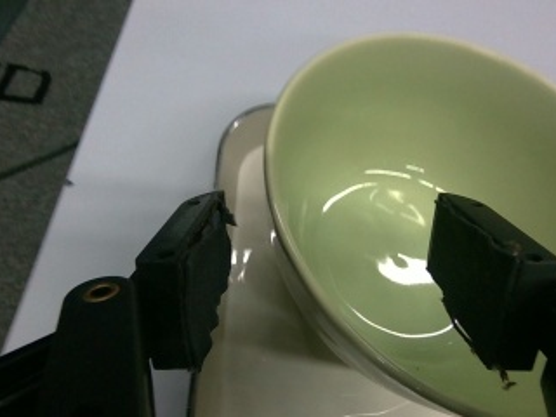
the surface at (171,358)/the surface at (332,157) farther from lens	surface at (332,157)
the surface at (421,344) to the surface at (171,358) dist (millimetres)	100
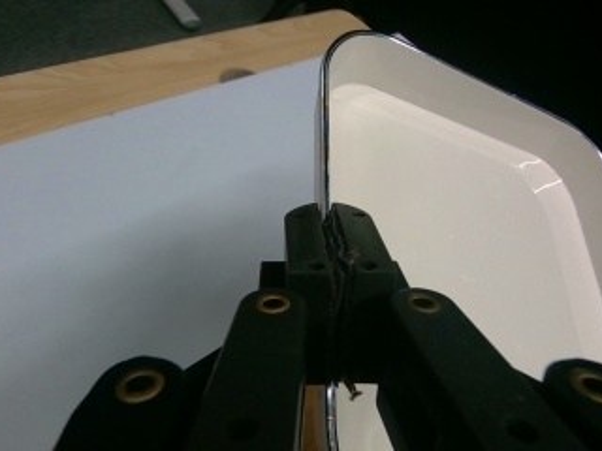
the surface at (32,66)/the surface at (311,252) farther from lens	surface at (32,66)
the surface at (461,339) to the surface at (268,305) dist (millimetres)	32
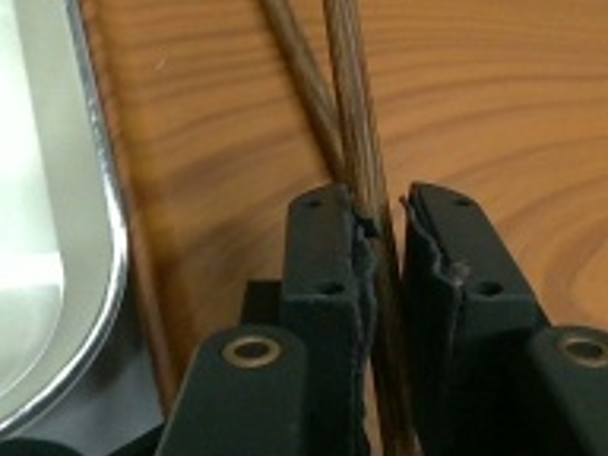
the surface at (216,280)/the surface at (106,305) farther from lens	surface at (216,280)
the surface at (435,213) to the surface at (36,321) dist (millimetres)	64
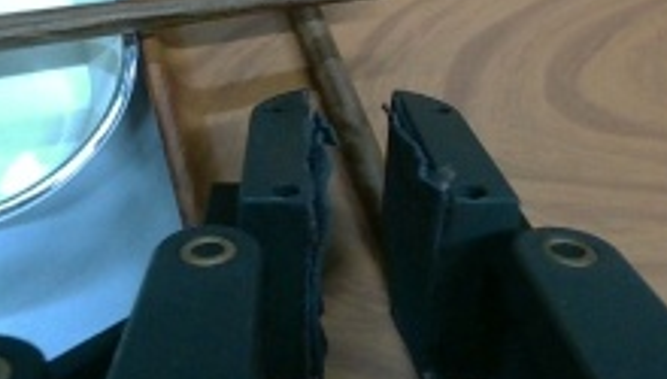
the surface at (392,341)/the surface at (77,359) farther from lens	surface at (392,341)
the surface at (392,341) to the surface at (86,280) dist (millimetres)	52
